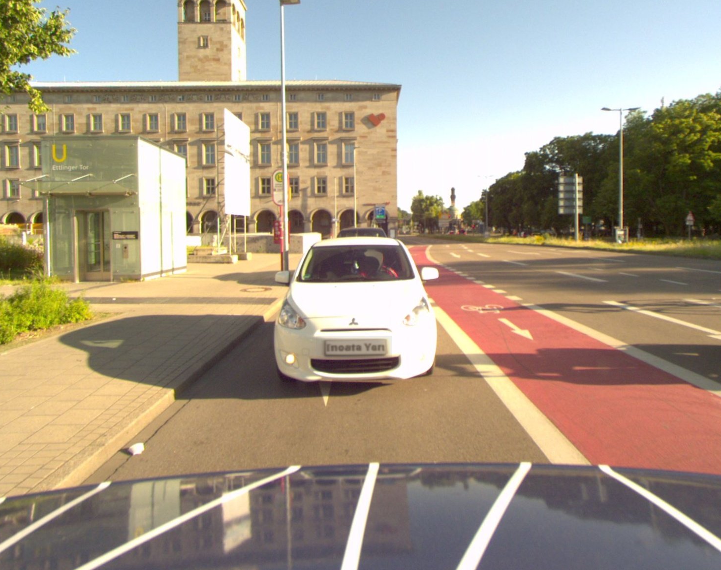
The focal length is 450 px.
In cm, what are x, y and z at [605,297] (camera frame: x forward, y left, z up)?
(996, -551, -24)

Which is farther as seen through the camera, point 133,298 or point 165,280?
point 165,280

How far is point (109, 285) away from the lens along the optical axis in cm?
1342

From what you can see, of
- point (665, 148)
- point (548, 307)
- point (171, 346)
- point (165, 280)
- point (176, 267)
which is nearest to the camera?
point (171, 346)

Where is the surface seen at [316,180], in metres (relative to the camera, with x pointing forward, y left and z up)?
(56.60, 5.54, 13.55)

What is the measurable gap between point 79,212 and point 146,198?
182cm

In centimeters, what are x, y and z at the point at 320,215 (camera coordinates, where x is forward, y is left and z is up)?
(6062, 532, 966)

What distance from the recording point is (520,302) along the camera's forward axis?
31.9 feet

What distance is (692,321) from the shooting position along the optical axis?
7.31 meters

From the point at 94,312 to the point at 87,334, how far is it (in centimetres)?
193

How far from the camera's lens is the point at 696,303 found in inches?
346

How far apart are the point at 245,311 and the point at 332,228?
52.2 metres

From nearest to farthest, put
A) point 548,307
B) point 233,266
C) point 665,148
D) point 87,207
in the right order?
point 548,307
point 87,207
point 233,266
point 665,148

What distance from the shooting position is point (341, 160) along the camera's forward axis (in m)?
56.2

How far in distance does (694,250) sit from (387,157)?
4136 centimetres

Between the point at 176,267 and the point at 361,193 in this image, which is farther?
the point at 361,193

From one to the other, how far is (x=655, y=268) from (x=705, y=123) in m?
49.8

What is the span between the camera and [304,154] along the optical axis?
184 ft

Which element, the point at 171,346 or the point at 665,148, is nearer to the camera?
the point at 171,346

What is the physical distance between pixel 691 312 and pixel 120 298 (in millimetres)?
11985

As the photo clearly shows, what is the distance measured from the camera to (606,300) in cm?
961

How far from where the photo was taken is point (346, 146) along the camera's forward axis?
56.2 m

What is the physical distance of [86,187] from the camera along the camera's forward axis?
12.9 metres
